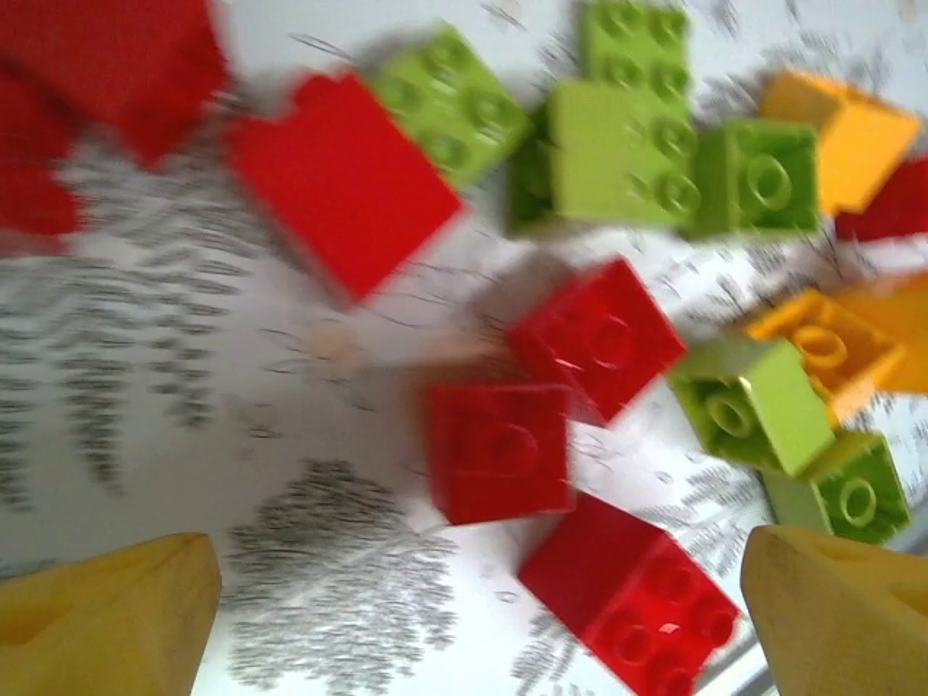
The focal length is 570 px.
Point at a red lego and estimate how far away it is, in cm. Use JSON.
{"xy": [611, 573], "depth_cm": 13.0}
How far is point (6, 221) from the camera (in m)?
0.097
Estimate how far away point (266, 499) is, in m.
0.137
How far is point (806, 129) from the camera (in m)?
0.158
